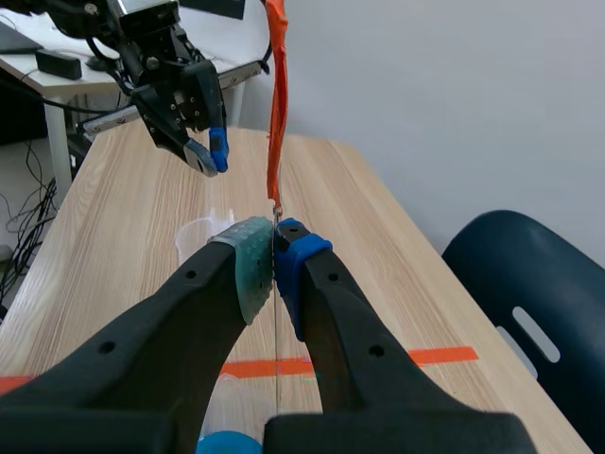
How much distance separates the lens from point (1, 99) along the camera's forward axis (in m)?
1.823

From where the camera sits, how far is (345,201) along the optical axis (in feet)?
2.369

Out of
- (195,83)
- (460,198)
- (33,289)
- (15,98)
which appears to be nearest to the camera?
(195,83)

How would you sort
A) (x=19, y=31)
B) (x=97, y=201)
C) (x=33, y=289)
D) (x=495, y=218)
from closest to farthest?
1. (x=33, y=289)
2. (x=97, y=201)
3. (x=495, y=218)
4. (x=19, y=31)

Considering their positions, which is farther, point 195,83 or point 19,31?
point 19,31

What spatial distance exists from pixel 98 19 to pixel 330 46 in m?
0.865

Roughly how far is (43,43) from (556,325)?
1437 mm

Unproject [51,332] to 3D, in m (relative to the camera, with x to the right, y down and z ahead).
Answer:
(-0.260, 0.108, 0.369)

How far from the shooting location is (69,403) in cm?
5.3

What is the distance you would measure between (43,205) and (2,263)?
247 millimetres

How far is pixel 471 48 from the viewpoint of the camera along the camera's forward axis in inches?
34.28

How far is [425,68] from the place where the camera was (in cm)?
94.6

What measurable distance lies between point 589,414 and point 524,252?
0.854ft

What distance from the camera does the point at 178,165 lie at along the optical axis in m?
0.697

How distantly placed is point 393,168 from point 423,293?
61.5 cm

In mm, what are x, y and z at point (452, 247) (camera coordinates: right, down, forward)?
(293, 45, 752)

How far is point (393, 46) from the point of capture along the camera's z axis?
975 mm

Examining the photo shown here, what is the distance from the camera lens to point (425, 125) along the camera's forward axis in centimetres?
99.6

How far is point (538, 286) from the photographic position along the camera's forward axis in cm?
62.7

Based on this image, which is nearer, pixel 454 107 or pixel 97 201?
pixel 97 201

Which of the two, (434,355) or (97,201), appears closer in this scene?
(434,355)

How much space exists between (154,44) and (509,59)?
0.830 m

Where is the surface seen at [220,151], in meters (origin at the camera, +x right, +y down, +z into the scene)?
(-0.067, -0.056, 0.282)
